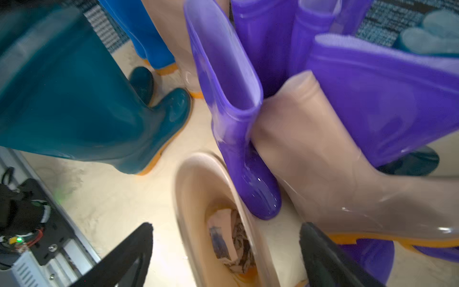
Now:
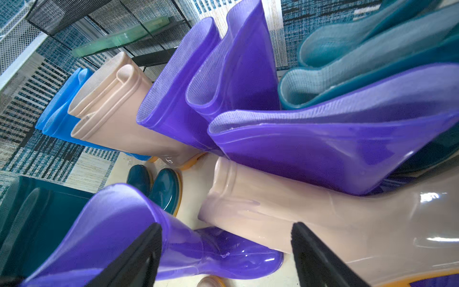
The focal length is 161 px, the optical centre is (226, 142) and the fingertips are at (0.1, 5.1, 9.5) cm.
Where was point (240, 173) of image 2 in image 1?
[318, 94]
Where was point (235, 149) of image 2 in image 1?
[327, 71]
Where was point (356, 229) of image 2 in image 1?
[357, 186]
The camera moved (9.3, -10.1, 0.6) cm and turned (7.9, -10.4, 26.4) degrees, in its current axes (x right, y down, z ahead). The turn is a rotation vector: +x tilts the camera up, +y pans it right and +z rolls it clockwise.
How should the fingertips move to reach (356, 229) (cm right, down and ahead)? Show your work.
Same point in image 1: (357, 186)
Lens distortion: small
With the camera's turn undone = (357, 186) rotated by (-7.9, 10.4, -26.4) degrees = (432, 135)
Disparity in y = 135 - 229 = -94 px
Pixels from centre = 135 - 142 = -7 px
Depth = (focal length × move down - pixels from centre × move ahead) / disparity = (161 × (-10.1) - (-7) × 0.6) / (-94) = (-1626.1 - (-4.2)) / (-94) = -1621.9 / (-94) = 17.3 cm
Right of the camera ≈ 13.9 cm
Down from the camera ≈ 8.8 cm
From the fingertips = (right, down, depth) - fingertips = (13.9, 8.8, 17.3) - (0.1, 5.1, 9.5) = (13.8, 3.7, 7.8) cm
Between the fingers? no
